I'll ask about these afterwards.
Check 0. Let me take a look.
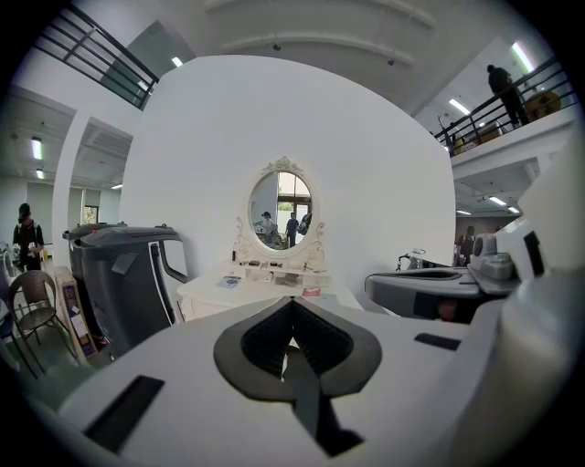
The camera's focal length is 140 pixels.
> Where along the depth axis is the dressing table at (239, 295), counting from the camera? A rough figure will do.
Its depth is about 66 centimetres.
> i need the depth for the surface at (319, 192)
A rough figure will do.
I'd say 91 centimetres.
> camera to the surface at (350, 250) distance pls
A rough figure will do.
Approximately 93 centimetres.
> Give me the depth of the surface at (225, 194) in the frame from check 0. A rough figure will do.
It's 95 centimetres away.
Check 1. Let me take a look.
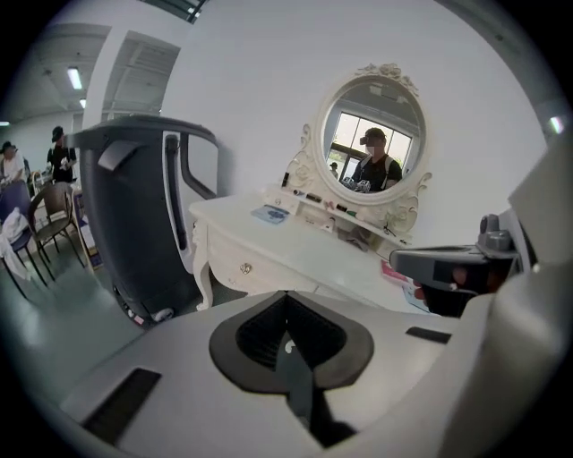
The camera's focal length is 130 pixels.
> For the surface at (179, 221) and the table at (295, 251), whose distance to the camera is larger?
It would be the surface at (179, 221).
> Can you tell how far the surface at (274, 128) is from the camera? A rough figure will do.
About 60 centimetres from the camera.
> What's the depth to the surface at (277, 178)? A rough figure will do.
I'd estimate 67 centimetres.
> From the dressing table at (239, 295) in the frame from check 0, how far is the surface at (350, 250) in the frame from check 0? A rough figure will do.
My estimate is 76 centimetres.
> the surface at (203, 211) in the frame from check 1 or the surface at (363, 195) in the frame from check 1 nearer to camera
The surface at (203, 211) in the frame from check 1 is nearer the lens.
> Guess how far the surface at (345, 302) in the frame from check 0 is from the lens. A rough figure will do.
Somewhere near 63 centimetres.
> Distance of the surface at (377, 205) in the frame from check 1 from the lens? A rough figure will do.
The depth is 53 centimetres.
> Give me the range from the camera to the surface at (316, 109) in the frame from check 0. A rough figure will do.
Its depth is about 86 centimetres.
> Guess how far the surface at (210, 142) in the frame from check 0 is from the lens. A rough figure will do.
The camera is 93 centimetres from the surface at (210, 142) in the frame from check 0.
